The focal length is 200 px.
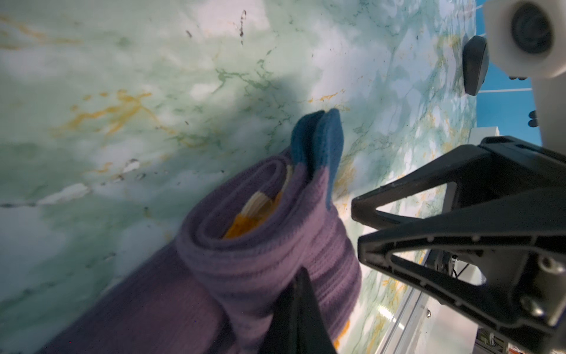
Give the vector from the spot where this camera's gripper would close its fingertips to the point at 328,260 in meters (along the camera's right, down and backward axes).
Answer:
(0.018, -0.005, -0.007)

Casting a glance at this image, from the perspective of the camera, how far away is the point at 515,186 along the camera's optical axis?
0.316 feet

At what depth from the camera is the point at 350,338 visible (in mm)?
167

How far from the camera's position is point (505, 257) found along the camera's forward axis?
8.6 cm

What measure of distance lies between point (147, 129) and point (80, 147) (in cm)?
1.8

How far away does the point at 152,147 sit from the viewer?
7.4 cm

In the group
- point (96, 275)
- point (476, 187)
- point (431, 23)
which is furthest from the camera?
point (431, 23)

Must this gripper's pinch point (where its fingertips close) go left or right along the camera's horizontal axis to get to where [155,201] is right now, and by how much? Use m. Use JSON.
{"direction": "left", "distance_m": 0.053}

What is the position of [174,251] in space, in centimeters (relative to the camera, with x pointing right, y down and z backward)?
(-4.7, 3.2, -7.7)

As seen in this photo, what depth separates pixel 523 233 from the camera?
0.227ft

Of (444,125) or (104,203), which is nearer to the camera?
(104,203)

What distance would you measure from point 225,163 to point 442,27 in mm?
349

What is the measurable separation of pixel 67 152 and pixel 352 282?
12.7 centimetres

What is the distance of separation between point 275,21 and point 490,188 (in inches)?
5.78

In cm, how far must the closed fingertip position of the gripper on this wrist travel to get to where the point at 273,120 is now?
7.5

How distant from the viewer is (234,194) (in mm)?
85

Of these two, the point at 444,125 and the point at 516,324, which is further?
the point at 444,125

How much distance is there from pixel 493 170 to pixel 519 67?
52mm

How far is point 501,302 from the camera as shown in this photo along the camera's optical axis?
0.088 metres

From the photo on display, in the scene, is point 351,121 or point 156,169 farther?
point 351,121

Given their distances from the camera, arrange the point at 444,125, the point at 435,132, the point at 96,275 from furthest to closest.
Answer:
the point at 444,125, the point at 435,132, the point at 96,275

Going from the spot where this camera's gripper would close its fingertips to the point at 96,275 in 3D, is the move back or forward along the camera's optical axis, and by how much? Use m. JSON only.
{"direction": "back", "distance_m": 0.028}

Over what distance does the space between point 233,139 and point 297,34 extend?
0.226 ft

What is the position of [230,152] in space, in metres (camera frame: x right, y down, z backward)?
(-0.030, -0.005, -0.093)

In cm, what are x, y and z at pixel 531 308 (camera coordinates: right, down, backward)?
(9.4, 5.4, -7.9)

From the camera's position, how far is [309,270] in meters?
0.094

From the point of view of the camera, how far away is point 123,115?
68 mm
